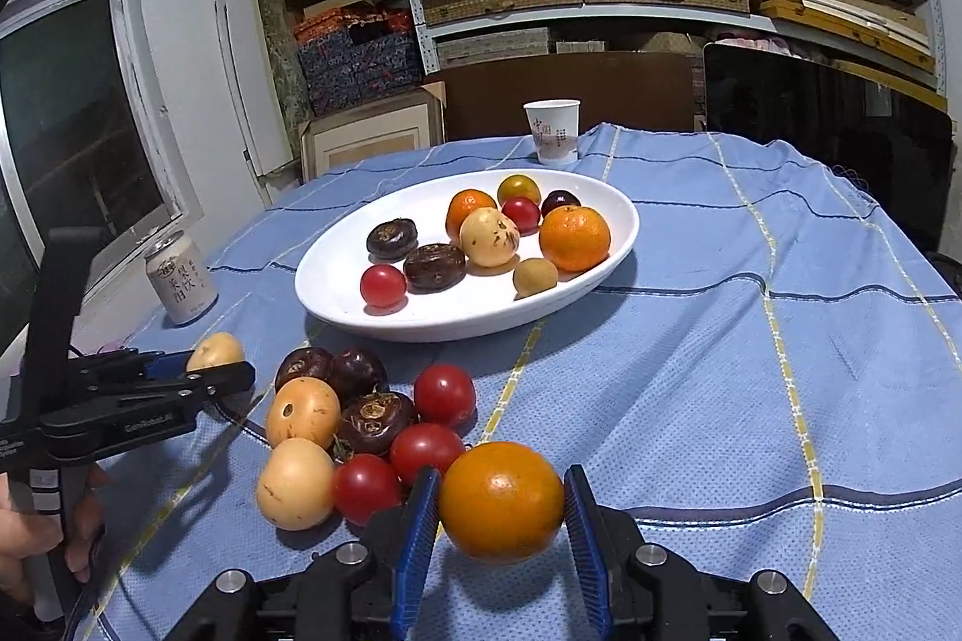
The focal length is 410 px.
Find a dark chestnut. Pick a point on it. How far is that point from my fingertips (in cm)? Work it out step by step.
Where the fingertips would meet: pixel (507, 486), depth ≈ 12.9 cm
Dark chestnut: pixel (431, 267), depth ≈ 26.4 cm
Ahead = object depth − fingertip depth = 26.4 − 12.9 = 13.5 cm
Right of the fingertips ≈ -4.8 cm
Down from the fingertips ≈ -10.6 cm
Total distance = √(ahead² + right² + down²) = √(13.5² + (-4.8)² + (-10.6)²) = 17.8 cm
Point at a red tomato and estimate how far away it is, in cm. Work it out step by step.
Position in the image: (420, 446)
Opposite edges: (393, 468), (455, 433)
Size in the image = √((455 − 393)² + (468 − 433)²) = 71 px
True size ≈ 2.9 cm
Distance = focal length × true size / size in the image = 410 × 2.9 / 71 = 16.7 cm
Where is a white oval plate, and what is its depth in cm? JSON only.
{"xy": [487, 310], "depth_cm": 19.8}
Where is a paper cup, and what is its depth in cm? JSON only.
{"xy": [554, 119], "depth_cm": 44.1}
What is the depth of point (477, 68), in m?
1.107
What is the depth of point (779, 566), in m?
0.114
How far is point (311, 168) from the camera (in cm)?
139.6
